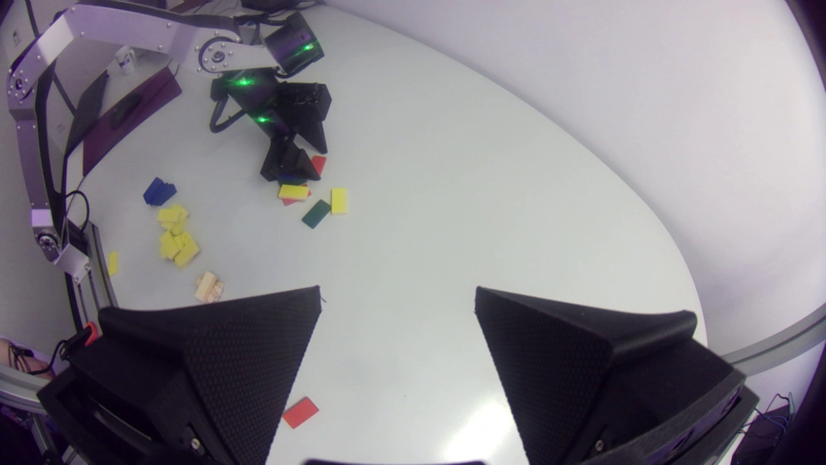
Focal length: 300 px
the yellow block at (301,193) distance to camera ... 40 centimeters.
